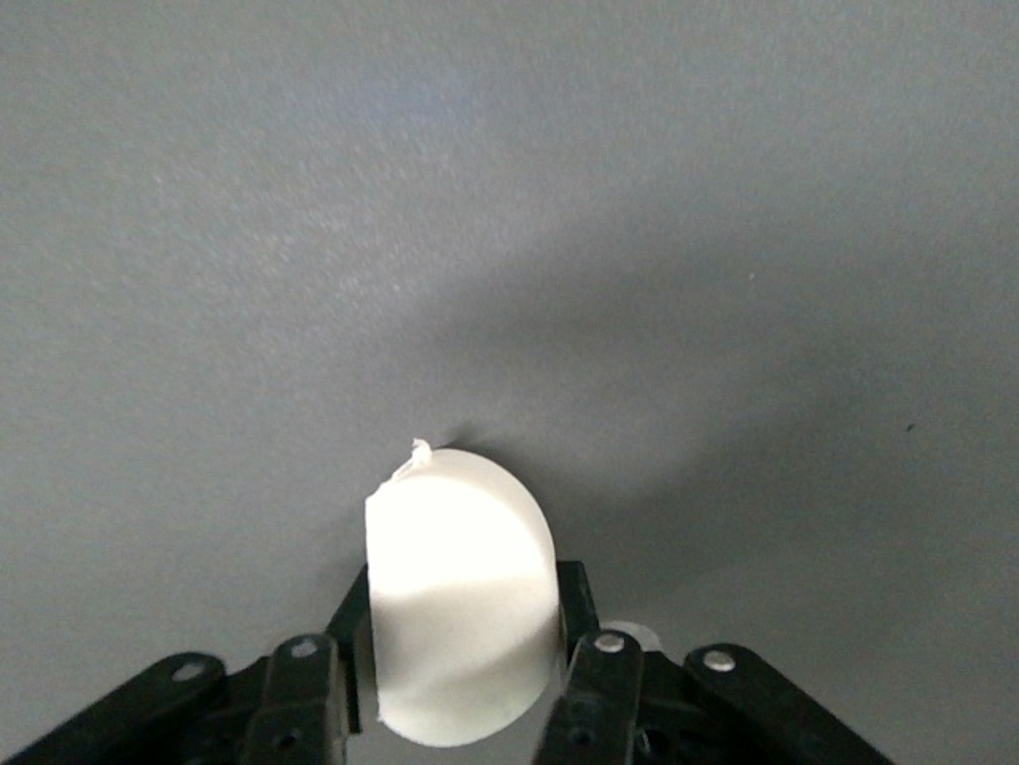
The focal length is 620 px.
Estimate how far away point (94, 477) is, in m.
0.167
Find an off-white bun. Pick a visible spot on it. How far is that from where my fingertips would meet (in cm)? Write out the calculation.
Where the fingertips would meet: at (475, 622), depth ≈ 16.4 cm
Off-white bun: at (459, 592), depth ≈ 13.5 cm
Forward = object depth - fingertip depth = 13.5 - 16.4 = -2.9 cm
Right of the fingertips ≈ -0.2 cm
Down from the fingertips ≈ -1.8 cm
Straight-line distance = √(forward² + right² + down²) = √((-2.9)² + (-0.2)² + (-1.8)²) = 3.4 cm
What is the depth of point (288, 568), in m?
0.171
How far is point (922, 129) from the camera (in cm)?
14.8
